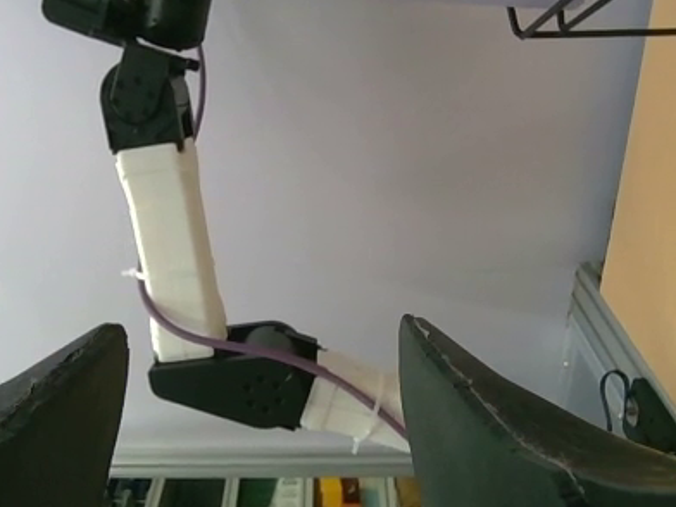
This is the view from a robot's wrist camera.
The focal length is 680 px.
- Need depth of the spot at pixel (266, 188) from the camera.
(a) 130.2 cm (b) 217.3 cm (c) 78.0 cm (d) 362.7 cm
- c
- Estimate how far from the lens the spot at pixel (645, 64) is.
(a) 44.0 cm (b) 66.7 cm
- b
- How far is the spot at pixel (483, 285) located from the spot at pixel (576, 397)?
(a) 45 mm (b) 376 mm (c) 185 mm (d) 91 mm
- c
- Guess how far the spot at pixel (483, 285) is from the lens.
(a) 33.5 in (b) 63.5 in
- a
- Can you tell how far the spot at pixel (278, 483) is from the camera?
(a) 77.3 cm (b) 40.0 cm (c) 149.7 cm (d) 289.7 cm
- d
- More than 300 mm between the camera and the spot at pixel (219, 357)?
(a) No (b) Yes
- b
